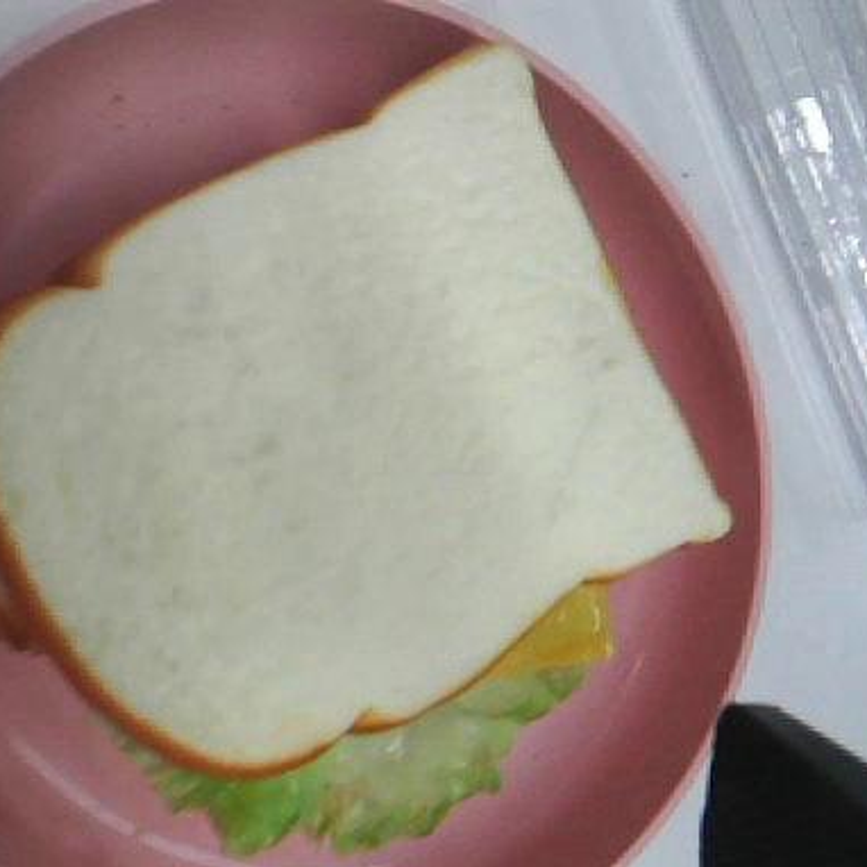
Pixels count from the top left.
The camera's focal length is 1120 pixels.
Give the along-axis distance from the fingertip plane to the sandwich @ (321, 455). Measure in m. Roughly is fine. Looks like 0.08 metres.
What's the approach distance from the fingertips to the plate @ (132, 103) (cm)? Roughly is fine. Approx. 14 centimetres.
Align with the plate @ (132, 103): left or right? Left, judging by the image.
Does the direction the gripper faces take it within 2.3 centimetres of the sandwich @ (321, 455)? yes
